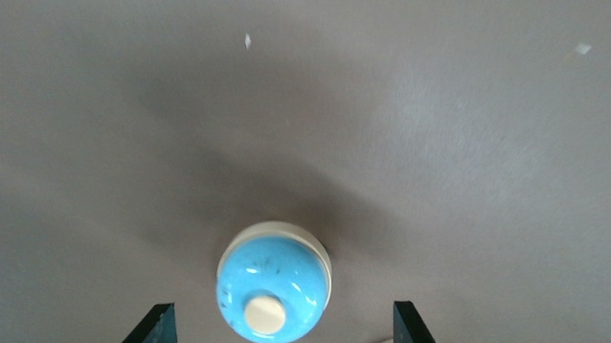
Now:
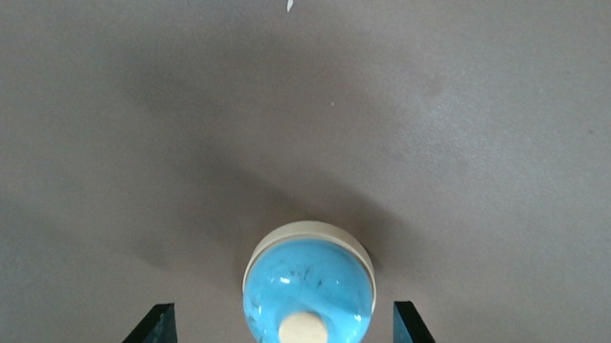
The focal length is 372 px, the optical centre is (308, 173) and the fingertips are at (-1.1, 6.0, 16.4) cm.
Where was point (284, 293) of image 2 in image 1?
[249, 281]
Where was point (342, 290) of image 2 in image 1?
[299, 278]
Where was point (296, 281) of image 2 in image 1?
[258, 270]
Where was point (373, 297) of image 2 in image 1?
[329, 284]
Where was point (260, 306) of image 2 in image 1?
[229, 293]
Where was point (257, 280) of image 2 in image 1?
[227, 272]
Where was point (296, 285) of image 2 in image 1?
[259, 274]
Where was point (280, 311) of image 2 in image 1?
[245, 297]
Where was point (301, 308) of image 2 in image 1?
[262, 293]
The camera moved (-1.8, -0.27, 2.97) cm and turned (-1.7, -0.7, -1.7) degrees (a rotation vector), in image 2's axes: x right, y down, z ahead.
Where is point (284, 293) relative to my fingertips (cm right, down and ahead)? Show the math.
Same point in image 1: (249, 281)
Lens distortion: small
Corrected for the turn = (249, 281) rotated by (1.7, 0.7, 1.7) degrees = (251, 267)
Shift in x = 251 - 284 = -33 px
Pixels from centre = 251 - 308 = -57 px
Depth = (focal length × move right - pixels from centre × move ahead) / shift = (372 × (-1.8) - (-57) × 2.97) / (-33) = (-669.6 - (-169.29)) / (-33) = -500.31 / (-33) = 15.2 cm
Right of the camera = (x - centre x) × depth / focal length = (284 - 308) × 15.2 / 372 = -1.0 cm
Down from the camera = (y - centre y) × depth / focal length = (293 - 173) × 15.2 / 372 = 4.9 cm
Offset = (right, down, depth) - fingertips = (-1.0, 4.9, 15.2) - (-1.1, 6.0, 16.4) = (0.1, -1.1, -1.2) cm
If I closed now, would that point be between the fingertips? maybe
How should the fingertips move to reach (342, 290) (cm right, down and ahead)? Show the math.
Same point in image 1: (299, 278)
Lens distortion: small
Corrected for the turn = (299, 278) rotated by (1.7, 0.7, 1.7) degrees = (301, 266)
Shift in x = 301 - 342 = -41 px
Pixels from centre = 301 - 308 = -7 px
Depth = (focal length × move right - pixels from centre × move ahead) / shift = (372 × (-1.8) - (-7) × 2.97) / (-41) = (-669.6 - (-20.79)) / (-41) = -648.81 / (-41) = 15.8 cm
Right of the camera = (x - centre x) × depth / focal length = (342 - 308) × 15.8 / 372 = 1.4 cm
Down from the camera = (y - centre y) × depth / focal length = (290 - 173) × 15.8 / 372 = 5.0 cm
Offset = (right, down, depth) - fingertips = (1.4, 5.0, 15.8) - (-1.1, 6.0, 16.4) = (2.5, -1.0, -0.6) cm
If I closed now, would that point be between the fingertips? maybe
